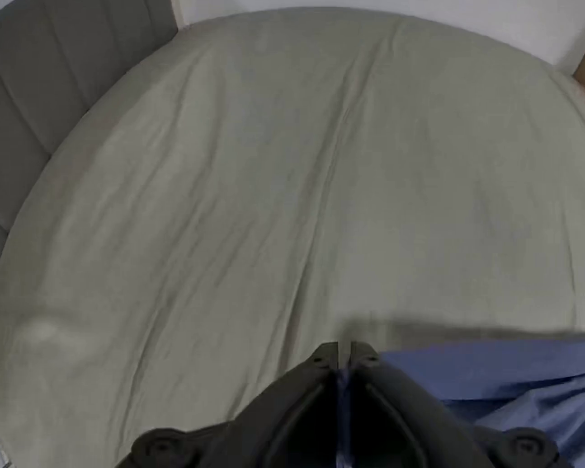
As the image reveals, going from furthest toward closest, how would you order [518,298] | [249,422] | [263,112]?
1. [263,112]
2. [518,298]
3. [249,422]

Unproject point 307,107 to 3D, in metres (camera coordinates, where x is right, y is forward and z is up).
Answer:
(0.012, 0.279, 0.148)

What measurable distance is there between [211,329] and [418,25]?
31.21 inches

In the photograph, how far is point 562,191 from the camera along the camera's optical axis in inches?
7.39

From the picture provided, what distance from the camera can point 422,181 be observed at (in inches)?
8.28

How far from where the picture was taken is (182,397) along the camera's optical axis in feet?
0.48

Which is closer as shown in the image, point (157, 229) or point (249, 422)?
point (249, 422)

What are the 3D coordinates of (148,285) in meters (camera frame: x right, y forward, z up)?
(-0.120, 0.192, -0.041)

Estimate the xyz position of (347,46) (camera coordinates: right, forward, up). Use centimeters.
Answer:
(8.3, 37.9, 34.0)

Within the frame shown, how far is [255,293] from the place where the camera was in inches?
7.03

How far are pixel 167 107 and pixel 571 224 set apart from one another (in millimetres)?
544

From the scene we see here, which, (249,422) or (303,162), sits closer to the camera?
(249,422)

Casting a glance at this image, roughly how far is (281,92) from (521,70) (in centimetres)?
59.6

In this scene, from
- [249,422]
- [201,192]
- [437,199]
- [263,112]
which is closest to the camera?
[249,422]

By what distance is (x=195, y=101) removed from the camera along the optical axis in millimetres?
319

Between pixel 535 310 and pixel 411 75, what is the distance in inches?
14.06

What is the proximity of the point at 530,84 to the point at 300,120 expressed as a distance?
21.20 inches

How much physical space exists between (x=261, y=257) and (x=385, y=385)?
13.7cm

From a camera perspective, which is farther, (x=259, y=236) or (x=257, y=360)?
(x=259, y=236)

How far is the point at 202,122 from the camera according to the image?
0.29m

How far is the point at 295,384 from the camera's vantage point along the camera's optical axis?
0.256 ft

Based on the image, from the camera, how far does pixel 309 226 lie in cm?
19.9

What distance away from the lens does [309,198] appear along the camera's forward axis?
21.3 centimetres
